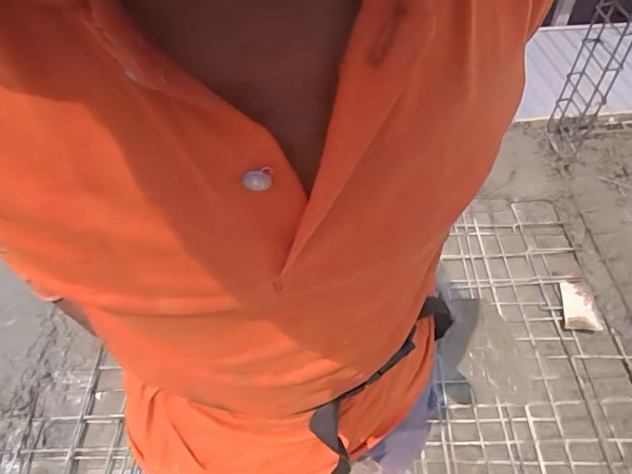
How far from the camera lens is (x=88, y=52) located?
0.468 ft

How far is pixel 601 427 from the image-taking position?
1.145m

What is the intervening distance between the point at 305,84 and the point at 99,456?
51.14 inches

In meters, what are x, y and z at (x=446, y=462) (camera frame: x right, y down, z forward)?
(0.321, 0.555, 1.121)

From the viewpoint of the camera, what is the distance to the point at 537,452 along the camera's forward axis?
1.124 meters

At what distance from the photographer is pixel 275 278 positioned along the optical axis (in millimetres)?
217

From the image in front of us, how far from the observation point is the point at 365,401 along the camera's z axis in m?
0.406

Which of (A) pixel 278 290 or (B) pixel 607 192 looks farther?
(B) pixel 607 192

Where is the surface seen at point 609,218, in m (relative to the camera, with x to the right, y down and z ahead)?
(1.013, -0.064, 1.568)

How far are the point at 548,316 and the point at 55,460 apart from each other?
55.62 inches

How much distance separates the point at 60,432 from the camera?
1.193m

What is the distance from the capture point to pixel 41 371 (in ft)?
4.212

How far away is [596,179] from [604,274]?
0.461 meters

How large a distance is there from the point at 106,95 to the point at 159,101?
17mm

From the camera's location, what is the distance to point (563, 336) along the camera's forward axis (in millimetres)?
1315

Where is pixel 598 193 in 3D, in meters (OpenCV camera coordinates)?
(1.022, -0.158, 1.643)

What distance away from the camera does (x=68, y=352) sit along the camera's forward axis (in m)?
1.316

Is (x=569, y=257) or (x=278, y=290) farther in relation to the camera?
(x=569, y=257)

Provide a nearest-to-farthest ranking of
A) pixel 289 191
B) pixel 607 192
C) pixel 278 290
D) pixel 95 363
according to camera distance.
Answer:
pixel 289 191 → pixel 278 290 → pixel 95 363 → pixel 607 192

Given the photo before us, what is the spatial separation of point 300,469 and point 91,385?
3.466 feet

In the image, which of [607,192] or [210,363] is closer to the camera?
[210,363]

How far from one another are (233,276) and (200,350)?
0.078 m

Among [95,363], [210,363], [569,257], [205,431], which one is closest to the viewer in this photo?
[210,363]
